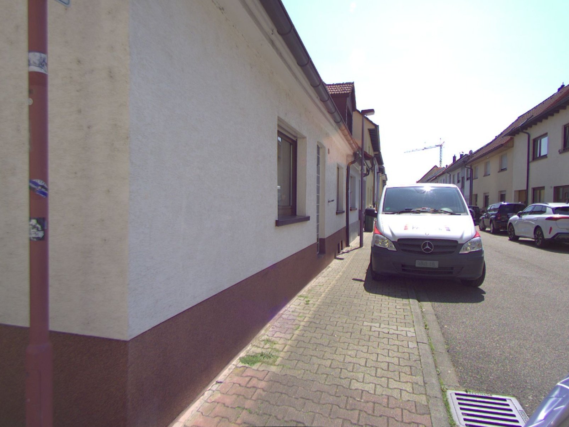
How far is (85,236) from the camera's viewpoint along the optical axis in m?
2.07

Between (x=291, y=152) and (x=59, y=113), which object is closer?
(x=59, y=113)

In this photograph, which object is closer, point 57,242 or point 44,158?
point 44,158

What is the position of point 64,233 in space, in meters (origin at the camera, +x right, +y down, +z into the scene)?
(-1.31, 0.11, 2.11)

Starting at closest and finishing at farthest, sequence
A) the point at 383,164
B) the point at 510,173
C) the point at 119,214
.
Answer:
the point at 119,214 < the point at 510,173 < the point at 383,164

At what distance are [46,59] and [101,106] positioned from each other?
1.26 feet

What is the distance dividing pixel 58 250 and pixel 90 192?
1.31 ft

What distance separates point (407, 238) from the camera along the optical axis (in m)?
6.00

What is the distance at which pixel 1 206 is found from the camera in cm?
224

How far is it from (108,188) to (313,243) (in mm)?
4897

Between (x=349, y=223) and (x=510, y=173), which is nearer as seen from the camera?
(x=349, y=223)

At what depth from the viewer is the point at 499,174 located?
28.1m

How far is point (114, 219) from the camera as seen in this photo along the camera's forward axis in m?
2.02

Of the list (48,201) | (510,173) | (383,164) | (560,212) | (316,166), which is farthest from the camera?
(383,164)

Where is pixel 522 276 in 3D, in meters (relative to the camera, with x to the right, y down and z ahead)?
(4.68, 1.19, 6.93)

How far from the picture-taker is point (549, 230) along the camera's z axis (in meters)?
12.1

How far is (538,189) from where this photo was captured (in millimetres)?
21233

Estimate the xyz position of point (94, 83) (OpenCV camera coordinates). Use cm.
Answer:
(-109, -72, 202)

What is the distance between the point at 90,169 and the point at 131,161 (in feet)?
0.90

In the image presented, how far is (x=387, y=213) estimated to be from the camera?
6701 mm

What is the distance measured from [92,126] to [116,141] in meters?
0.19

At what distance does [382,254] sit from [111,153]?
498 cm

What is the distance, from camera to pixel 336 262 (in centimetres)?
857
